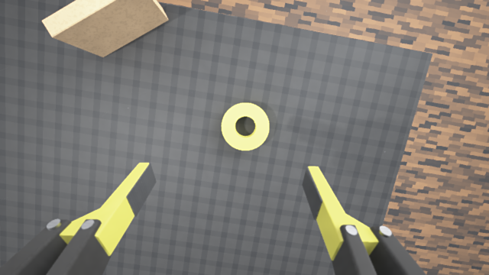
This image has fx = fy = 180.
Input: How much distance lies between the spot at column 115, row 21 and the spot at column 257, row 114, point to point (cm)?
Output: About 20.8 centimeters
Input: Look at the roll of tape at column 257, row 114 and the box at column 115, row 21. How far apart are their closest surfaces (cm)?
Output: About 15.4 centimeters
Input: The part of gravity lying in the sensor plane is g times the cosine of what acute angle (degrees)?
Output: About 82°
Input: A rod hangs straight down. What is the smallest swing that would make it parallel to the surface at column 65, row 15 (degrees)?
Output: About 90°
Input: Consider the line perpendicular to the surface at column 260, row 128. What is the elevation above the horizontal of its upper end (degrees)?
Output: About 90°
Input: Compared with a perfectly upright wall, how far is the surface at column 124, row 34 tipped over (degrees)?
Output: About 0°
